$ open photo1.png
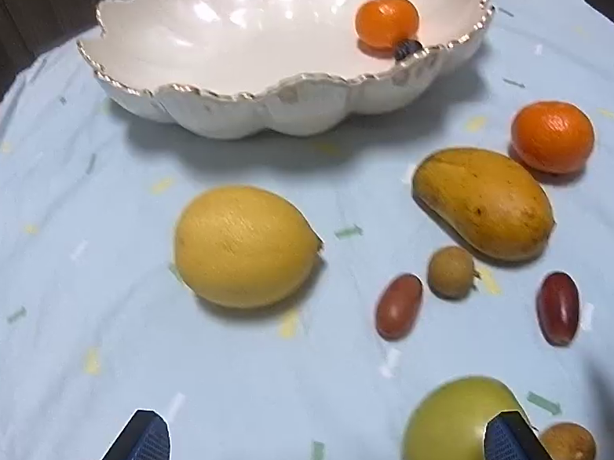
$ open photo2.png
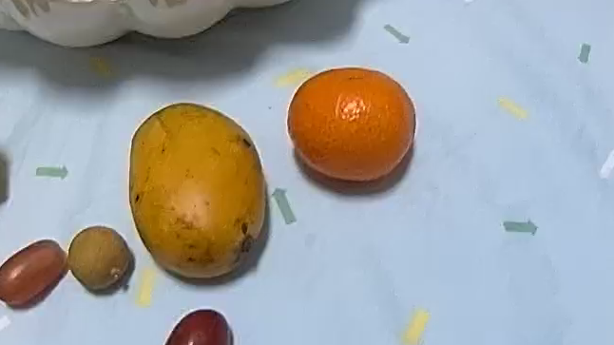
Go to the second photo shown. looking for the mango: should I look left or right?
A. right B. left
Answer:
B. left
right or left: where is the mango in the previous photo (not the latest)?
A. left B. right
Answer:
B. right
